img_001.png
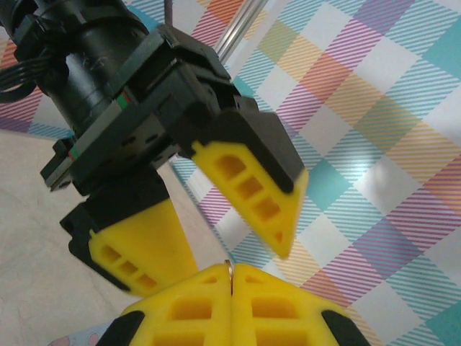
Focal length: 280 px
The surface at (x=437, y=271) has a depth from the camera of 50.8 cm.
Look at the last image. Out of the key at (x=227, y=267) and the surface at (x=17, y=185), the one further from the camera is the surface at (x=17, y=185).
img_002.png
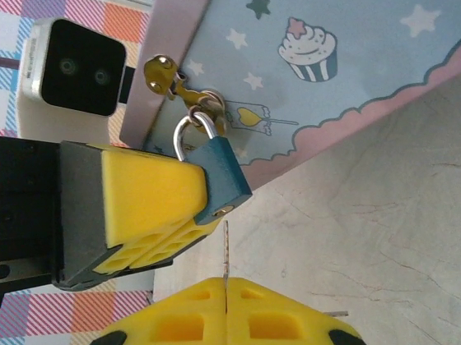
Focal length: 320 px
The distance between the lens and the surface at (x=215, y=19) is 9.4 cm.
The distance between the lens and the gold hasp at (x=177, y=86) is 12.4 cm.
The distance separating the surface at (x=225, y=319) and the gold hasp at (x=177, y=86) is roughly 8.8 cm.
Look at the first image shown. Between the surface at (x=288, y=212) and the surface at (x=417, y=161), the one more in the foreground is the surface at (x=288, y=212).
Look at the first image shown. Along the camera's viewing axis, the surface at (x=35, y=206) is 49.6 cm out.
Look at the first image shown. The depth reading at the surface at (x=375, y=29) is 59.9 cm.
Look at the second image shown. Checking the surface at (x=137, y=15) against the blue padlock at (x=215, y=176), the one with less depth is the blue padlock at (x=215, y=176).
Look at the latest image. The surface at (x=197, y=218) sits 11.6 cm from the camera.
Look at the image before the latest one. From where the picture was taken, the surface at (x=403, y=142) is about 55.4 cm away.
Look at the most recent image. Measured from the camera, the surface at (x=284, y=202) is 26.0 cm away.
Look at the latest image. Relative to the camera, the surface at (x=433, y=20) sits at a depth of 7.2 cm.
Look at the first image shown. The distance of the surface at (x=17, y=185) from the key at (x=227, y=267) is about 56.2 cm.
